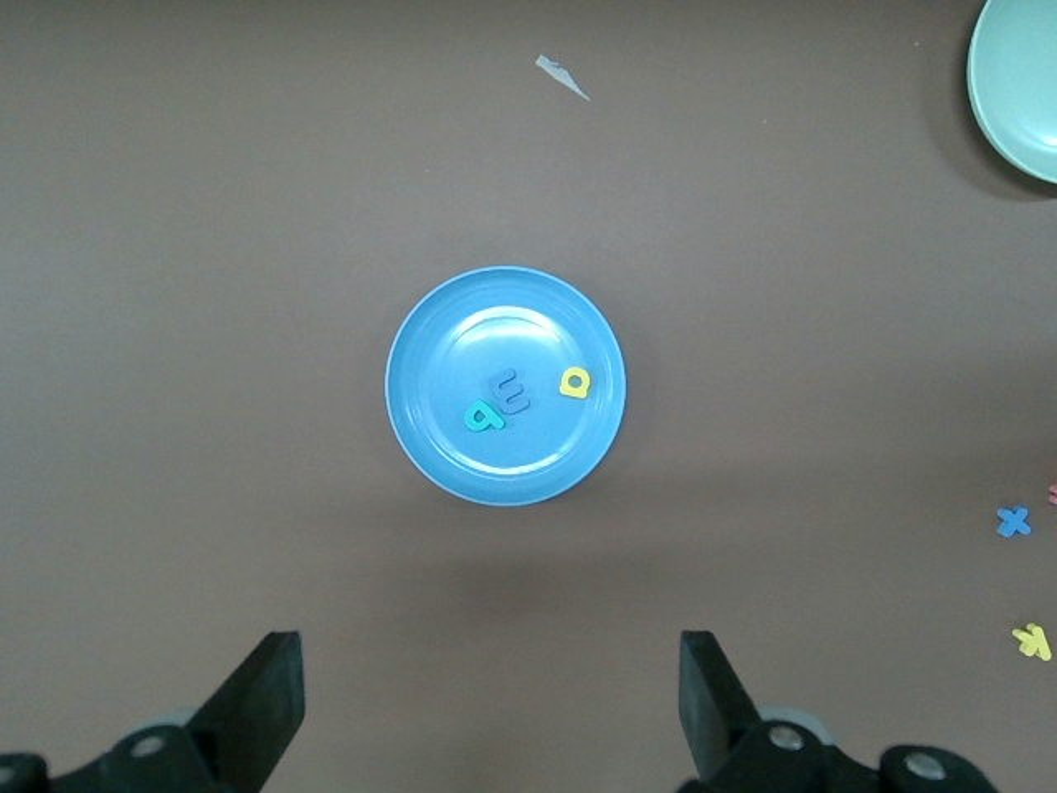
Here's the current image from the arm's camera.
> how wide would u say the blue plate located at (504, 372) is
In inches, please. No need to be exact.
8 in.
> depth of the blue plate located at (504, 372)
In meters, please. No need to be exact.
0.54 m.
